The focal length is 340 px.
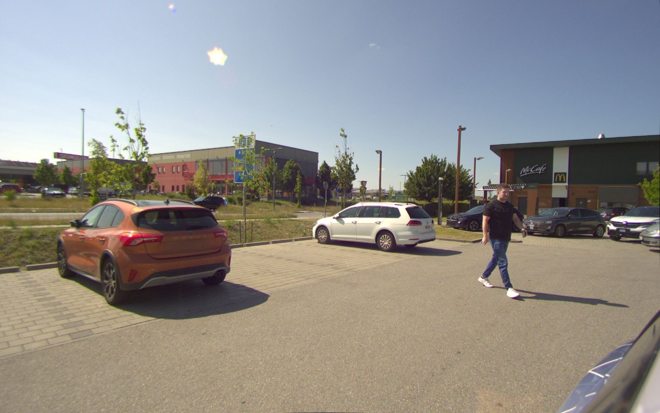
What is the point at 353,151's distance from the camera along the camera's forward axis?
23041 mm

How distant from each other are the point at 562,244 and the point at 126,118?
17.0 metres

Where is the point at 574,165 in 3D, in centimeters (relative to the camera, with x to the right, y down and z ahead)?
(3159, -455, 4323)

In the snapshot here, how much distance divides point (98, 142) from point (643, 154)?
61.7 m

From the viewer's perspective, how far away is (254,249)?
34.6 ft

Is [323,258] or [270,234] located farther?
[270,234]

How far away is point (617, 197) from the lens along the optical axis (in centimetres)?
4009

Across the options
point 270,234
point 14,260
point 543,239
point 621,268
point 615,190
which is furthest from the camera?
point 615,190

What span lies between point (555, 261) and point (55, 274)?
11521mm

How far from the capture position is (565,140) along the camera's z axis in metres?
42.3

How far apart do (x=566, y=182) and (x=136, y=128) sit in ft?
155

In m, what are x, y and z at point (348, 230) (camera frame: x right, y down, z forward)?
(0.78, 0.92, 11.52)

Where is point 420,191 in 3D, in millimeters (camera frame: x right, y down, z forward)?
(10326, -1193, 37042)

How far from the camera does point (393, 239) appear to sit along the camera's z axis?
10363 mm

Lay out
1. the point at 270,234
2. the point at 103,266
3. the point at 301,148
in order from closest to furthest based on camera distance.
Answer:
the point at 103,266 < the point at 270,234 < the point at 301,148

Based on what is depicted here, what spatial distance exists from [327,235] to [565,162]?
44503mm

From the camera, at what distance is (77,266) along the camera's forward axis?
6148 mm

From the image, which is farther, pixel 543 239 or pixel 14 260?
pixel 543 239

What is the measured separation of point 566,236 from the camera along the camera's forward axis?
16.5 meters

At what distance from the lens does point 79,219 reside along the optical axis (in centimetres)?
631

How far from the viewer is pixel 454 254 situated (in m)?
9.70

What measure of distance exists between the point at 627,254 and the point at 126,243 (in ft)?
43.5

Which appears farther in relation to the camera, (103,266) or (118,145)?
(118,145)
